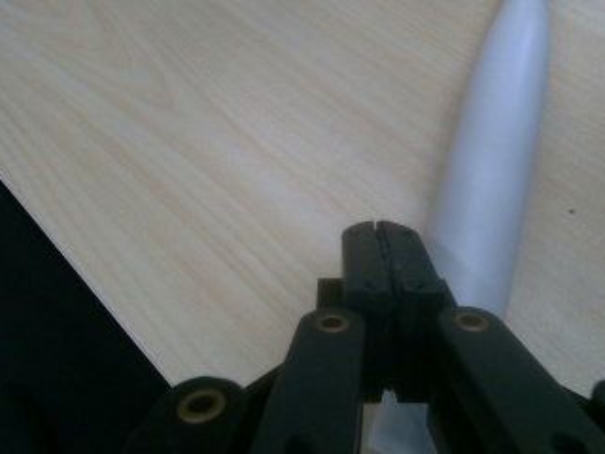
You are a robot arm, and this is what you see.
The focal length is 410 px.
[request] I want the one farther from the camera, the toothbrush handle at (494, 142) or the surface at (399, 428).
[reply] the toothbrush handle at (494, 142)
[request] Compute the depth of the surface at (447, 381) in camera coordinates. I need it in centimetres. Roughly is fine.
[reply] 7 cm
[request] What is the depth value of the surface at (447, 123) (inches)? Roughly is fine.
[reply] 6 in
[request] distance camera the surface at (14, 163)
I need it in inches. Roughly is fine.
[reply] 6 in
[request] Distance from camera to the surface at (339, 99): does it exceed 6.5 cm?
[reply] yes
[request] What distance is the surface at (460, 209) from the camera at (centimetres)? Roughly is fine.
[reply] 12 cm
